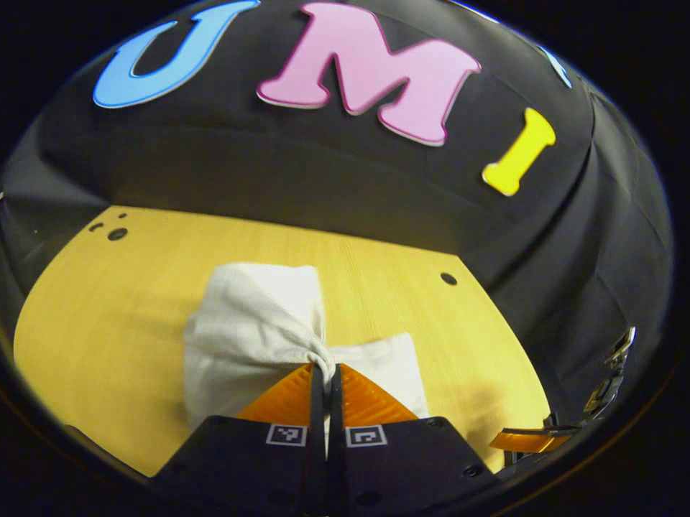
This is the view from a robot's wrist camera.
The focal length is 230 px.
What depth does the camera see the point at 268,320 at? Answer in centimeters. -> Roughly 15.8 cm.
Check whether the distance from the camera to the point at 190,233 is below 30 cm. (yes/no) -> no
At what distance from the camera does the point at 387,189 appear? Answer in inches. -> Approximately 18.0 in.
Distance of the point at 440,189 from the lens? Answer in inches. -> Somewhere near 18.4 in.
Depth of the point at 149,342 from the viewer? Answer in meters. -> That's 0.216 m.
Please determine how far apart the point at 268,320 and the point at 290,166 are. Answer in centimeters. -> Around 33.8 cm, point to point.
